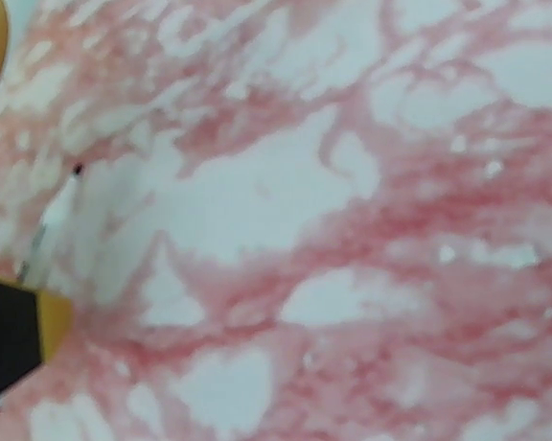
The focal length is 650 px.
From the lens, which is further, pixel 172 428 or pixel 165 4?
pixel 165 4

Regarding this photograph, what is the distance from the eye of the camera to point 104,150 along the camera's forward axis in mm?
415

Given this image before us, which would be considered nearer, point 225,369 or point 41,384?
point 225,369

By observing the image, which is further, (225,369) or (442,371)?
(225,369)

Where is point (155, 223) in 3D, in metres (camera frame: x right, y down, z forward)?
(-0.066, 0.001, 0.349)

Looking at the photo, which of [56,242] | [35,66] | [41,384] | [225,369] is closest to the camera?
[225,369]

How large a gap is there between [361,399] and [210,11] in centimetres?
26.8

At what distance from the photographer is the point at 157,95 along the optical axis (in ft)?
1.301

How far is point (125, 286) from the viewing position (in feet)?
1.149

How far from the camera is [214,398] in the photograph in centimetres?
27.9

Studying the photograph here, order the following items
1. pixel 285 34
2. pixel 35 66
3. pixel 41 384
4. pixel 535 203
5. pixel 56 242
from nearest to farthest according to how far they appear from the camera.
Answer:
pixel 535 203 → pixel 285 34 → pixel 41 384 → pixel 56 242 → pixel 35 66

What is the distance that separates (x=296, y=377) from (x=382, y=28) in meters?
0.164

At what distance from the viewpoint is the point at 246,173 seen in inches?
12.44

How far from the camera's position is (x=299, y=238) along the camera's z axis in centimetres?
27.8

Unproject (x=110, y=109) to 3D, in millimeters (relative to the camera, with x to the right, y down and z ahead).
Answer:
(-116, -78, 431)

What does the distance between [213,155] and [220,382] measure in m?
0.120

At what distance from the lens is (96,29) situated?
1.656 ft

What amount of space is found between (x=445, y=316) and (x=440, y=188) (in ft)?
0.168

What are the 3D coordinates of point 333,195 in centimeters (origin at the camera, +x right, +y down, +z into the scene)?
(2.5, -1.1, 27.5)

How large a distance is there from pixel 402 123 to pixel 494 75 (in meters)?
0.044

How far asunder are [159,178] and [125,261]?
0.050 m

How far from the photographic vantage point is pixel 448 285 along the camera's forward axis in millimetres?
225

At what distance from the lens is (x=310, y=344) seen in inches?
10.04
